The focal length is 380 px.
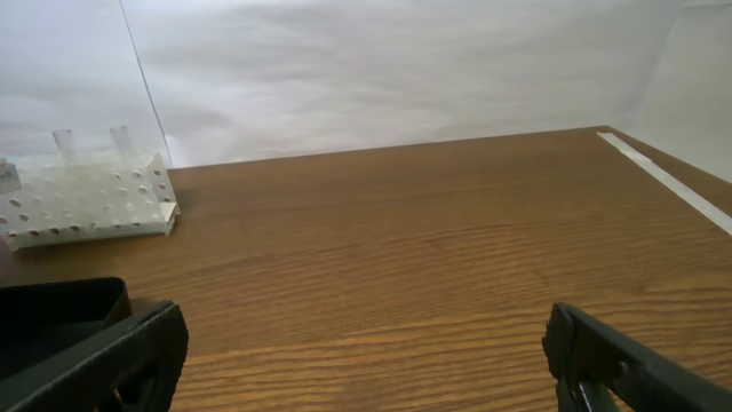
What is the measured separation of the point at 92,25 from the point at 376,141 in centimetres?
42.6

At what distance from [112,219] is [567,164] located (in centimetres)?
61.9

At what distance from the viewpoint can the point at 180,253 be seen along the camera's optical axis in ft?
1.356

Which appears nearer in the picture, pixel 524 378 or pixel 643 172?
pixel 524 378

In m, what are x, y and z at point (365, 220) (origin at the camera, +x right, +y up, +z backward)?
(0.001, -0.013, -0.453)

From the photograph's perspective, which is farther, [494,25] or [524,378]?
[494,25]

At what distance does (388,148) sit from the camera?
25.12 inches

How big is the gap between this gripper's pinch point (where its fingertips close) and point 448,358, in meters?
0.214

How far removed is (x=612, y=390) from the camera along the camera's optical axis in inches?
2.86

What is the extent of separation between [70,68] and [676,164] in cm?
87.4

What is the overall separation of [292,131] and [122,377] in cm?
55.4

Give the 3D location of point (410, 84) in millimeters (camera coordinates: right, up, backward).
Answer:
(73, 199, -593)

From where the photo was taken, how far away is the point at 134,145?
1.878ft

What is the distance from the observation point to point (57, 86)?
517 millimetres

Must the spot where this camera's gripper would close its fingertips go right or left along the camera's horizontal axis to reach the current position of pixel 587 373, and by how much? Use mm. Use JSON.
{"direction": "right", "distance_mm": 48}

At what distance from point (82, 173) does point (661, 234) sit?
2.087 feet

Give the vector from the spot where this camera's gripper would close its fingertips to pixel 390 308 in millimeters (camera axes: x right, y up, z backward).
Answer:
(23, -57, -233)

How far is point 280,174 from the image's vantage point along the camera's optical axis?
569 mm

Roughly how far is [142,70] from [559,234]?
58.5cm

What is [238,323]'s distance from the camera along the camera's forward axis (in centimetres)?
32.4

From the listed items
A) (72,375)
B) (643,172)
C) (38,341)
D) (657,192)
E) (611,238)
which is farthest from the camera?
(643,172)

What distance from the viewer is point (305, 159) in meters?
0.610

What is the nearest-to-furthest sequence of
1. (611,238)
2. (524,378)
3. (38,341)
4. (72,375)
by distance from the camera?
1. (72,375)
2. (524,378)
3. (38,341)
4. (611,238)

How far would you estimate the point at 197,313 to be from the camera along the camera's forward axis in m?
0.336

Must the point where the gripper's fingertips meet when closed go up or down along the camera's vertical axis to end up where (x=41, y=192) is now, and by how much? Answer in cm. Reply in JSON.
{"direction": "up", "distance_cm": 4.9}

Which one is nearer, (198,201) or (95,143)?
(198,201)

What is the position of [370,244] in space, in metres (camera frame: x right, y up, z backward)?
(0.006, -0.038, -0.413)
